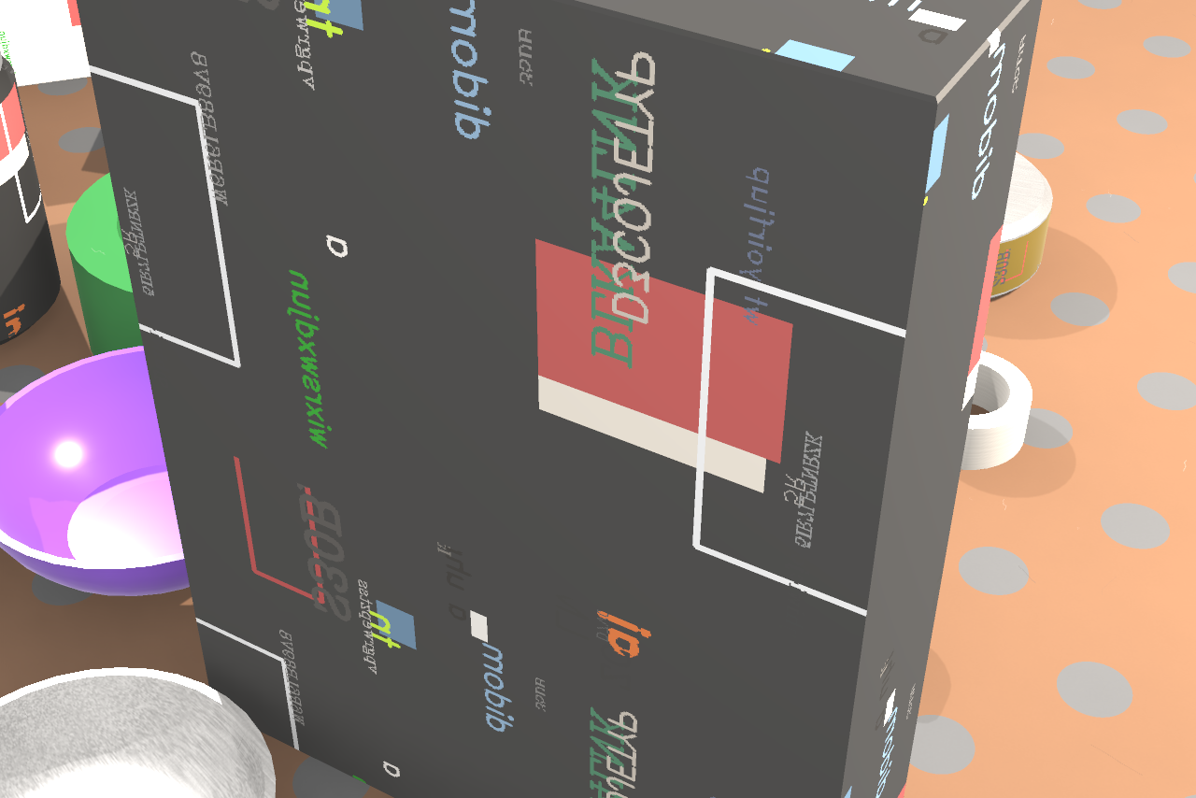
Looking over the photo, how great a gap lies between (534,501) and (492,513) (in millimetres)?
15

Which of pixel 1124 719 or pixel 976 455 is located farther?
pixel 976 455

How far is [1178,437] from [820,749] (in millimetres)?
300

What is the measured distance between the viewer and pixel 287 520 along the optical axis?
1.544 ft

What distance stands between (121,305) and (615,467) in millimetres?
313

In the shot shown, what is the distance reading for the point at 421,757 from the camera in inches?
19.73

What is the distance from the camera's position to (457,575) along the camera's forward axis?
1.461 ft

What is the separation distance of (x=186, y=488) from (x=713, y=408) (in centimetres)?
18.3

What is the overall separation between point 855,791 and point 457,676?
110 millimetres

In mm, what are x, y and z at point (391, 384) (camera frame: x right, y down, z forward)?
(-49, -3, 418)

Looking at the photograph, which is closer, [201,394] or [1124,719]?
[201,394]

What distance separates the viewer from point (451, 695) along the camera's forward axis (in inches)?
18.75

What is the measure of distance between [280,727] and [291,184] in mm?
201

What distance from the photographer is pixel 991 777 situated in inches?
20.83

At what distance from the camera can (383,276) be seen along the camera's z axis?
1.306 ft

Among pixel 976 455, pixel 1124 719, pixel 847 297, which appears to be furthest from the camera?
pixel 976 455

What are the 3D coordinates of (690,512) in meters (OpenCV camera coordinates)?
(0.020, 0.025, 0.389)

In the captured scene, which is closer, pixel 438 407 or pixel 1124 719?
pixel 438 407

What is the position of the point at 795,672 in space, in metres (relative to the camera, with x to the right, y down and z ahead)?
(0.044, 0.061, 0.400)

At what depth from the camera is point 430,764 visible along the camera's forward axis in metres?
0.501

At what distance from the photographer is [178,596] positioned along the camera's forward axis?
0.587 m

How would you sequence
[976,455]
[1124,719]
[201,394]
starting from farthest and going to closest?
[976,455], [1124,719], [201,394]

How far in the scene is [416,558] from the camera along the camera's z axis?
1.478ft
